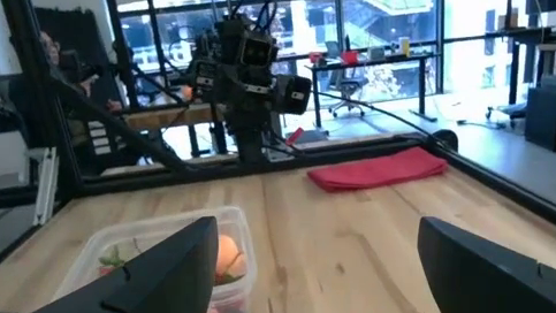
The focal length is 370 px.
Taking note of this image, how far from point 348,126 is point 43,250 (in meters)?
3.535

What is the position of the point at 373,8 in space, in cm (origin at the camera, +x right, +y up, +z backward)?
(101.5, 156.4, -399.0)

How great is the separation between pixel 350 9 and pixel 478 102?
1775mm

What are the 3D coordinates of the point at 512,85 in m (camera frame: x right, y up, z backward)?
(2.475, 0.746, -3.860)

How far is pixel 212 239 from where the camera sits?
0.321ft

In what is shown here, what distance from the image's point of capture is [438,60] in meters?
4.120

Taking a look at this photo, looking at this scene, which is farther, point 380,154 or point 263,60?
point 380,154

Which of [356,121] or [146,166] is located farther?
[356,121]

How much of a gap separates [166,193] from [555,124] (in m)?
3.416

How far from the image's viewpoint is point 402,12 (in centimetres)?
400.9

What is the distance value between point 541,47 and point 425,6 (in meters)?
1.279

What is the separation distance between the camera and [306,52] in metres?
4.062

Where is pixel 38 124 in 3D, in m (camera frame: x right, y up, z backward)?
(-0.428, 0.056, -0.692)

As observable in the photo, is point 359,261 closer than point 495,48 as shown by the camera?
Yes

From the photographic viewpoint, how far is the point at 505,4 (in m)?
3.594

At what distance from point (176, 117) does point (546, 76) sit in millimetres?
3388

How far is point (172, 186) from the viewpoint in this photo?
74.9 centimetres

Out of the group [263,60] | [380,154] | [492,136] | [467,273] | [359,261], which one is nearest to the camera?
[467,273]

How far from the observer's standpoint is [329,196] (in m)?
0.614

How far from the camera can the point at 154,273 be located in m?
0.071

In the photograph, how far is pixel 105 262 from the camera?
1.264ft

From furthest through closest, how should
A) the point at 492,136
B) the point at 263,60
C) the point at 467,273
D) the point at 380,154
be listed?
the point at 492,136
the point at 380,154
the point at 263,60
the point at 467,273

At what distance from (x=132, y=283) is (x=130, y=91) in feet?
7.645
